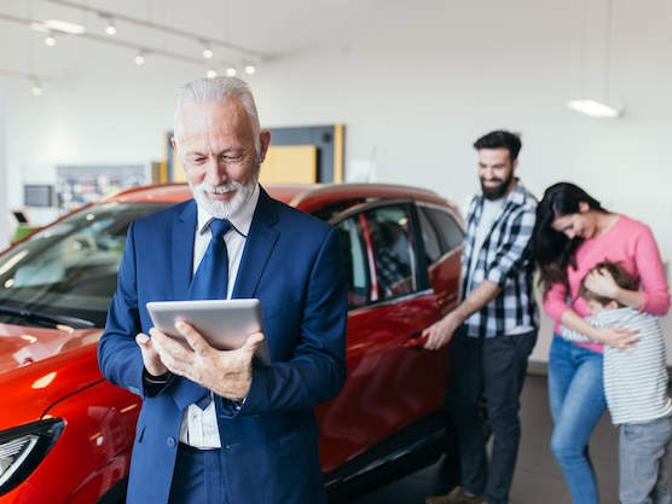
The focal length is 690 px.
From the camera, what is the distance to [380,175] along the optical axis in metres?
9.06

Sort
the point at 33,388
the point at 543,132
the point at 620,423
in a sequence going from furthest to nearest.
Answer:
the point at 543,132 → the point at 620,423 → the point at 33,388

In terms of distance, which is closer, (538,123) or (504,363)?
(504,363)

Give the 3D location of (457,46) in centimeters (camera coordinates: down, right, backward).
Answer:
(-248, 146, -829)

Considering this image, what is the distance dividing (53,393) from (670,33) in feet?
23.0

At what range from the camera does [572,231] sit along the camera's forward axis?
2523mm

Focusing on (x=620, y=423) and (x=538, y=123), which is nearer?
(x=620, y=423)

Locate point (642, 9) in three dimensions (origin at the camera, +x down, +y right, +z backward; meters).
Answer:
(-2.46, 3.10, -6.98)

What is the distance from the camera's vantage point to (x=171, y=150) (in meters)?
11.4

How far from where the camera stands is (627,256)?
2.47 meters

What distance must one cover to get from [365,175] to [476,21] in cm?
239

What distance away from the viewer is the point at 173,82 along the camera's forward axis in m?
11.2

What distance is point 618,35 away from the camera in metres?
7.15

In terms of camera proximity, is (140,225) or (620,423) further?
(620,423)

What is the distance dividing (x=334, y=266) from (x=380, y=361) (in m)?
1.23

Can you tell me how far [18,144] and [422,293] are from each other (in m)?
12.9

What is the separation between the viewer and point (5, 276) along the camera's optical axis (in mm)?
2581

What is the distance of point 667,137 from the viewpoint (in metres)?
6.93

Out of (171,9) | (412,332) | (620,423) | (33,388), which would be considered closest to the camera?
(33,388)

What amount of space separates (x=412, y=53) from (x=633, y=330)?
22.6ft

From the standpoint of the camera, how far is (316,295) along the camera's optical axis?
1.43 m

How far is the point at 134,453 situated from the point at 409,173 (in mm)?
7544

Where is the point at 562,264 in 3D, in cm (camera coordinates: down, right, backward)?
(5, 86, -262)
